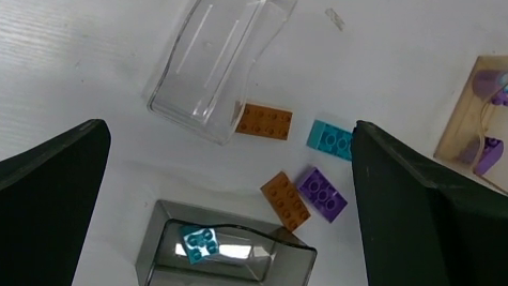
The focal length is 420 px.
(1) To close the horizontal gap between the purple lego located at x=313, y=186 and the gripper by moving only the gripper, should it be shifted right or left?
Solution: right
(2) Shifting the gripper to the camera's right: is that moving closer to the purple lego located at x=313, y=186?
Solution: yes
